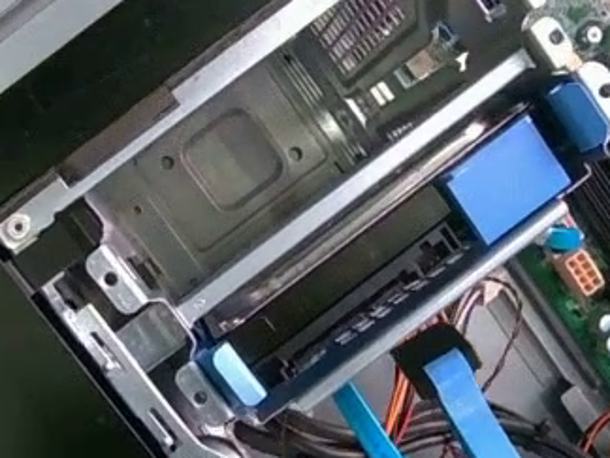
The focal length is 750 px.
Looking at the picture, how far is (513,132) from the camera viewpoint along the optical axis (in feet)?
0.66

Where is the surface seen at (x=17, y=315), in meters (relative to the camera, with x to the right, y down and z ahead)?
(-0.065, 0.019, 0.162)

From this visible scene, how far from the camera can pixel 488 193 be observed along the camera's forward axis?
200 millimetres

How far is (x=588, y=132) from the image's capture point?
20.0cm

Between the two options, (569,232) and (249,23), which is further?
(569,232)

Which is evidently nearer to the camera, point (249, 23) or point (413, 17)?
point (249, 23)

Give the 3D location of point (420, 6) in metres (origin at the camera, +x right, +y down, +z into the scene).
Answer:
(0.035, -0.068, 0.243)

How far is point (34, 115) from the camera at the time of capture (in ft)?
0.54

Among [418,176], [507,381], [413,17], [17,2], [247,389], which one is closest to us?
[247,389]

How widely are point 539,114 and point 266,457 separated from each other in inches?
6.63

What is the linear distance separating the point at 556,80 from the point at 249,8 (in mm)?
84

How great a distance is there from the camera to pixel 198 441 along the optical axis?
17.4 cm

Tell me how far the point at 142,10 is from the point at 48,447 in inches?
4.00

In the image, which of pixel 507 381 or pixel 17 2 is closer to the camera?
pixel 17 2

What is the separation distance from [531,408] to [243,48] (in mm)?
266

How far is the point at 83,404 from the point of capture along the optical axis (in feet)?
0.54

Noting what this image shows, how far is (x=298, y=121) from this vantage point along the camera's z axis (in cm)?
35.6

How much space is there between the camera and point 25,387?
0.16m

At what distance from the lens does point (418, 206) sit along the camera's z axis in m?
0.20

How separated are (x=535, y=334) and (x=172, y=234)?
0.18 meters

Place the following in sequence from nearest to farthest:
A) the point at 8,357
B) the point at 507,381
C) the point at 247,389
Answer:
the point at 8,357, the point at 247,389, the point at 507,381

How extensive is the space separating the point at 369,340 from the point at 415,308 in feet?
0.05

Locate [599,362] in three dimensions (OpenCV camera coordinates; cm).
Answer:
(13.8, 6.4, 36.8)
